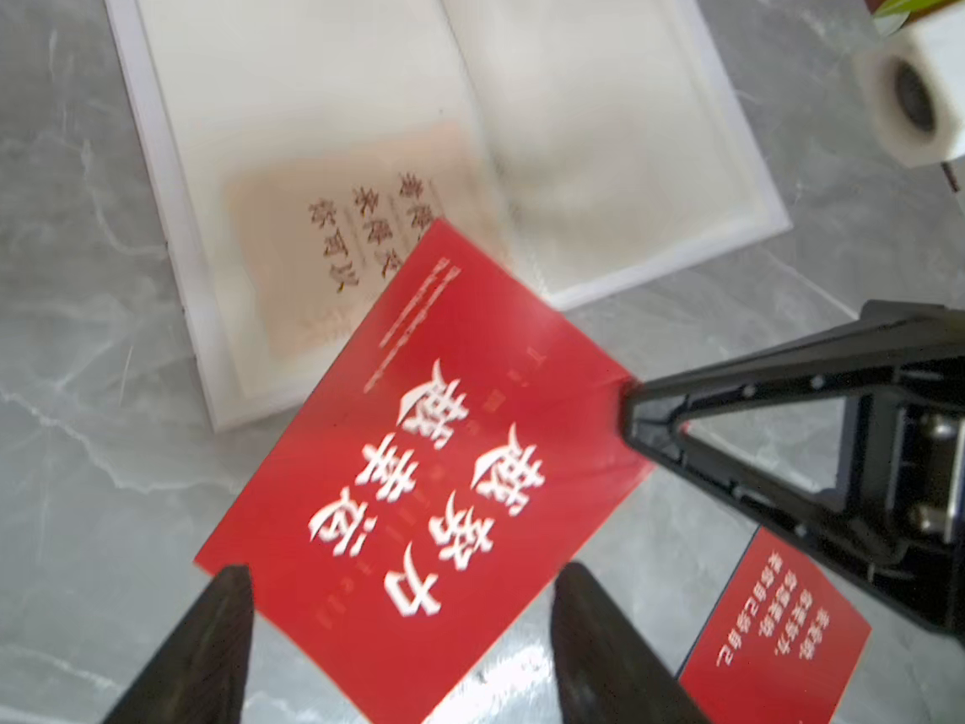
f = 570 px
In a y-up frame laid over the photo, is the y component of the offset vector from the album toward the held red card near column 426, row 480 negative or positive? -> negative
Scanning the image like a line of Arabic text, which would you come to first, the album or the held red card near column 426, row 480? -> the album
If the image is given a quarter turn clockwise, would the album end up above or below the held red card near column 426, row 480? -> below
